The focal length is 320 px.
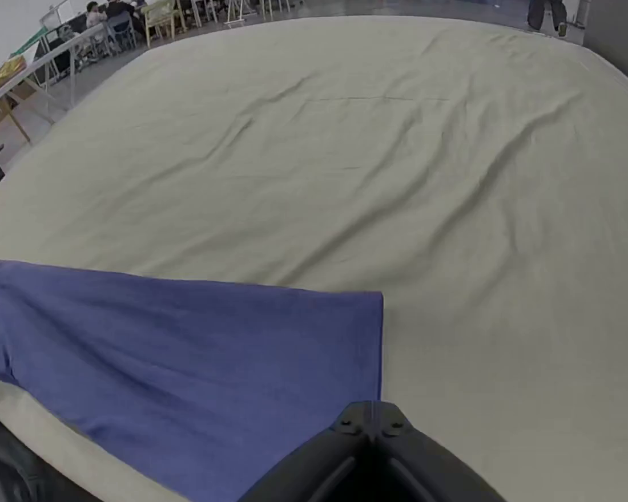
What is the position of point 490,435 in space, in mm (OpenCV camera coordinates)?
(121, 132, 181)

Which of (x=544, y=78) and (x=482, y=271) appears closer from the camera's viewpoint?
(x=482, y=271)

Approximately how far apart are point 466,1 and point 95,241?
6.722 meters

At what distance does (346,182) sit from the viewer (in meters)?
0.366

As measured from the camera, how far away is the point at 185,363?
253 millimetres

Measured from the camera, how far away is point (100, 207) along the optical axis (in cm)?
43.6

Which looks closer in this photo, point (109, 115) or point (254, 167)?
point (254, 167)

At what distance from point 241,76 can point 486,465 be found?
0.794 metres

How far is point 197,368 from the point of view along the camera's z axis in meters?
0.249

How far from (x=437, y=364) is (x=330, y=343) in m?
0.084

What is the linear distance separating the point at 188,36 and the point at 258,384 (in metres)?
5.493

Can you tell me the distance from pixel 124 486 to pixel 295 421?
0.551ft

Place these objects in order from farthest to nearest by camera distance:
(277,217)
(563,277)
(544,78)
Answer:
(544,78), (277,217), (563,277)

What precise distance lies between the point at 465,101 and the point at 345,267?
38.8 centimetres

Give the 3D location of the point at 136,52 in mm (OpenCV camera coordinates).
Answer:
(-3137, -3337, 4401)

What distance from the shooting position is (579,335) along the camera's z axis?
0.681ft

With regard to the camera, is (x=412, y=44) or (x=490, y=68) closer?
(x=490, y=68)

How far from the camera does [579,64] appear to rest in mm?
637

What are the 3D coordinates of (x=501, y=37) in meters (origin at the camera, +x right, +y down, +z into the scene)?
(0.551, -0.693, 0.765)

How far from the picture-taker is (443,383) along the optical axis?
0.213 metres

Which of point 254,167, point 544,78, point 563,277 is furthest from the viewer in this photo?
point 544,78

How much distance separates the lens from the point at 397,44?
70.7 centimetres

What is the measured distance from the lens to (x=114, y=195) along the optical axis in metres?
0.446
